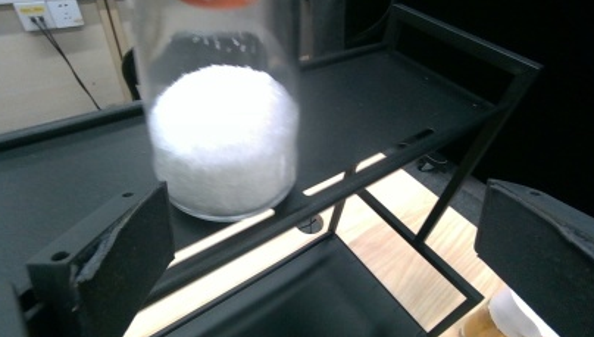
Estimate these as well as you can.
<question>Depth of the wall socket at column 50, row 12 from the viewer? Tell me briefly.</question>
<answer>The depth is 41.5 inches.</answer>
<question>How far into the scene is pixel column 241, row 284, counting from the camera? Tell me briefly.</question>
<answer>It's 16.3 inches away.</answer>
<question>Is the black shelf at column 393, row 105 more remote from the camera than pixel column 119, row 55? Yes or no?</question>
<answer>No</answer>
<question>What's the range from the camera to pixel column 115, row 102? Tell me briefly.</question>
<answer>I'd estimate 54.1 inches.</answer>
<question>Of pixel column 452, row 230 and pixel column 408, row 118, which lies nearer to the camera? Tell me briefly.</question>
<answer>It looks like pixel column 408, row 118 is nearer.</answer>
<question>Next, the distance between the black shelf at column 393, row 105 and pixel column 360, row 106. Tell me briefly.</question>
<answer>Roughly 1.0 inches in a straight line.</answer>
<question>closer one? pixel column 360, row 106 / pixel column 441, row 250
Tell me briefly.</question>
<answer>Pixel column 360, row 106, I think.</answer>
